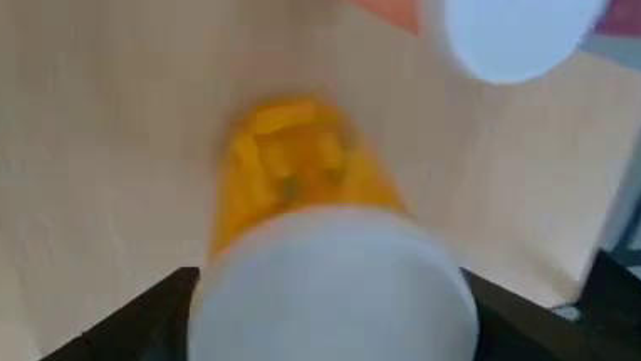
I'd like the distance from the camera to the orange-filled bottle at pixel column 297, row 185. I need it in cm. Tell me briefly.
Estimated at 10.4 centimeters.
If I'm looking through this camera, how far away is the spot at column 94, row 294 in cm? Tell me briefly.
Estimated at 19.2 centimeters.
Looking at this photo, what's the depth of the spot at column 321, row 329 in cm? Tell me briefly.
Close to 8.2 centimeters.
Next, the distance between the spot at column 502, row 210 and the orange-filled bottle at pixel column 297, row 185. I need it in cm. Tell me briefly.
10.6 centimeters
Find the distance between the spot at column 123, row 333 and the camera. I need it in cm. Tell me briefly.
7.2 centimeters from the camera.
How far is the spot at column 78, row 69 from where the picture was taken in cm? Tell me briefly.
About 11.6 centimeters.
